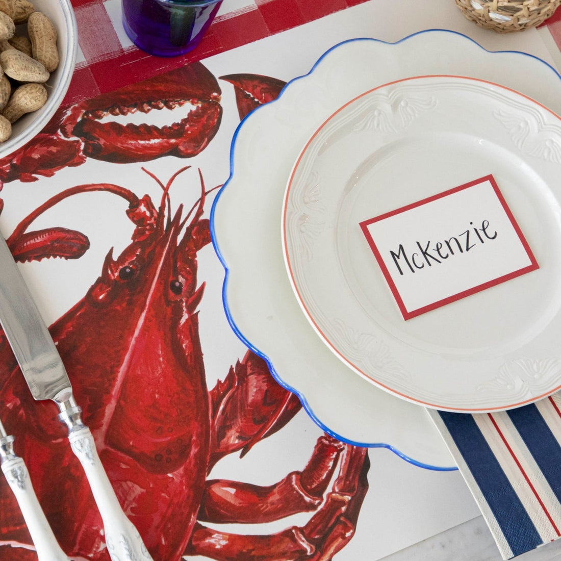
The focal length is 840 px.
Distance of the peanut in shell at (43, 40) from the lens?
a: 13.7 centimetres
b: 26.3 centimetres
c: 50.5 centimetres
c
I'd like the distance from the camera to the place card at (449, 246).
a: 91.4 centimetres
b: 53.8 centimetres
b
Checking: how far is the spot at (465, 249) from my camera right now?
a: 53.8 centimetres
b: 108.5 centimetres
a
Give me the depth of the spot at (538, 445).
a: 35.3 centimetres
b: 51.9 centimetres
b
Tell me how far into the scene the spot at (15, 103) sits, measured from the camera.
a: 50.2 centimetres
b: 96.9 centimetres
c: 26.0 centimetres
a
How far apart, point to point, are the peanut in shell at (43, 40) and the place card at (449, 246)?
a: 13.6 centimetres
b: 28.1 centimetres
b
